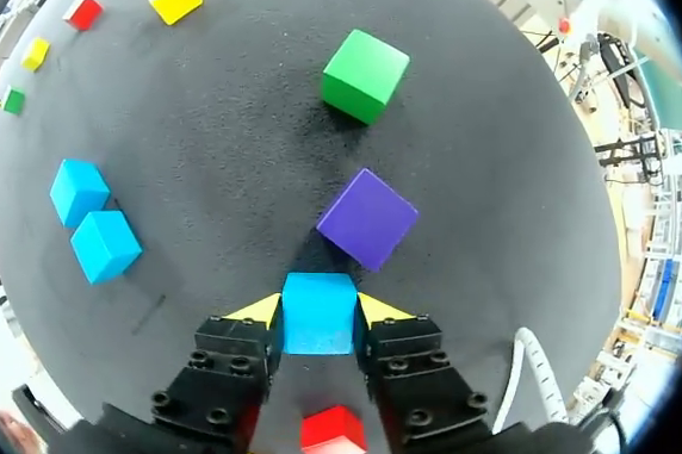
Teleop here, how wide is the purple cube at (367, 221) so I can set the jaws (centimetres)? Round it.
3 centimetres
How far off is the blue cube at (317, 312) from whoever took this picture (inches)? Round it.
4 inches
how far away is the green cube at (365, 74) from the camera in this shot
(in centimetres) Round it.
10 centimetres
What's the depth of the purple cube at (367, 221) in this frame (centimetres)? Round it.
9 centimetres
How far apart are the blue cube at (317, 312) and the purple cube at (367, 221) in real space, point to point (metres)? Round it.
0.04 metres
